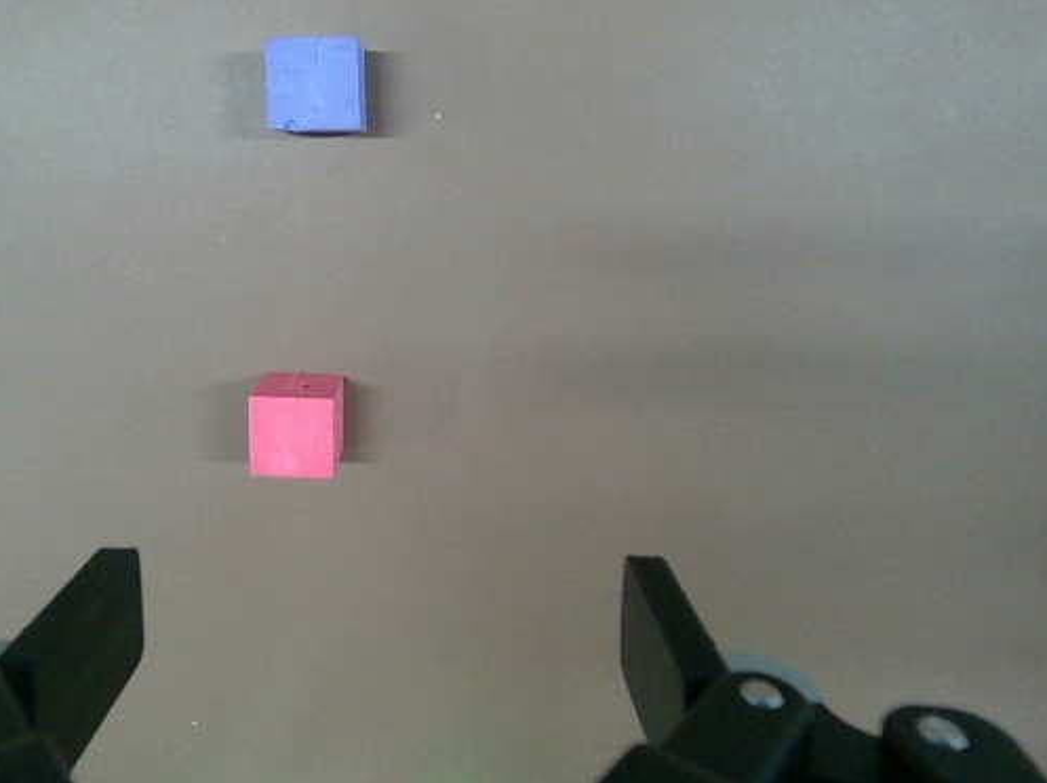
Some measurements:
Prompt: I'm about to grab the red cube @ [298, 424]. How wide is it, in centimetres?
Response: 6.8 cm

Prompt: Between the purple cube @ [314, 87] and the red cube @ [298, 424], how far is it, in centimetres?
Response: 23.0 cm

